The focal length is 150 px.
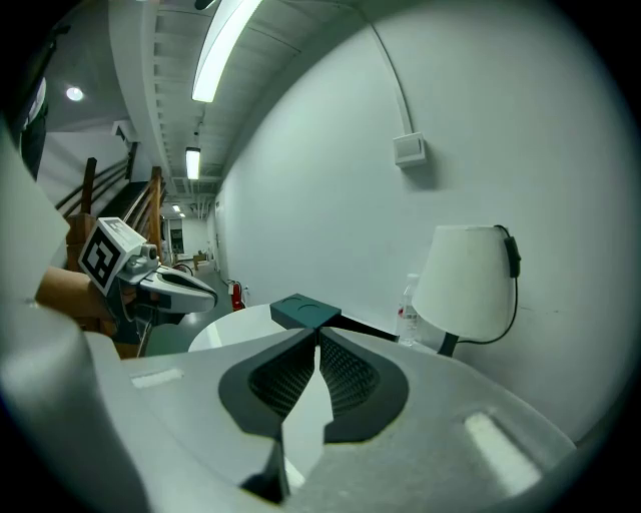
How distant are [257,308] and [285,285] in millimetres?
322

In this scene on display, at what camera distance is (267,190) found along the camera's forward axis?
40.01 inches

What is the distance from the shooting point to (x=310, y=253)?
73.6 cm

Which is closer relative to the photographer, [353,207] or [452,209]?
[452,209]

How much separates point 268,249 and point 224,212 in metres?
1.810

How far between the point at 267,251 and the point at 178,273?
0.935 meters

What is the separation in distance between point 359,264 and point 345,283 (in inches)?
4.24

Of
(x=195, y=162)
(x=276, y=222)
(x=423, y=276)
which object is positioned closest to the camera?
(x=423, y=276)

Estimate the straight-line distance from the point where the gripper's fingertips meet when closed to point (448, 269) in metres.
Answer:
0.240

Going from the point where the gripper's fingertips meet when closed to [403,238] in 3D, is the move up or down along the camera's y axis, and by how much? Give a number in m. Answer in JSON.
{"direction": "up", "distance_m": 0.097}

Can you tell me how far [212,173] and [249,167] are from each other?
2.308 m

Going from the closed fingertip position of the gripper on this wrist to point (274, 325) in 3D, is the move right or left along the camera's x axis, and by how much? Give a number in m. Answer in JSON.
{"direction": "left", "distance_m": 0.159}

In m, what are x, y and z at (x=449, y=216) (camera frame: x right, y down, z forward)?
(0.331, -0.094, 0.308)

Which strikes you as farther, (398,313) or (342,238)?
(342,238)

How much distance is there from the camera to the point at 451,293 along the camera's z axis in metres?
0.192

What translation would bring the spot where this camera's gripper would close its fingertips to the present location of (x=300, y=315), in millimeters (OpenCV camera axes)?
(-54, 153, 377)

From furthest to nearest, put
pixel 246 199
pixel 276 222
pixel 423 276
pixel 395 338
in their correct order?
pixel 246 199, pixel 276 222, pixel 395 338, pixel 423 276

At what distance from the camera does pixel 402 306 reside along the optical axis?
0.376 meters

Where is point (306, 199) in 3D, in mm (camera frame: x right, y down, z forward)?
(-59, -264, 712)

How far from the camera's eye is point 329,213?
62.0 centimetres

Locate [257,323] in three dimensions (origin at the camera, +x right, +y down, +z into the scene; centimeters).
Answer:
(-23.7, 26.9, 53.2)

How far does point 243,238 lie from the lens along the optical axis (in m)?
1.535

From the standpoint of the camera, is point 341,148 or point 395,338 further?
point 341,148

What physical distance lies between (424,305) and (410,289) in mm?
143

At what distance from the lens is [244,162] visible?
4.548 ft

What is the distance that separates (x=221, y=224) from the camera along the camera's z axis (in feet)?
8.110

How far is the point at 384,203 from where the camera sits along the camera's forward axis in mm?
440
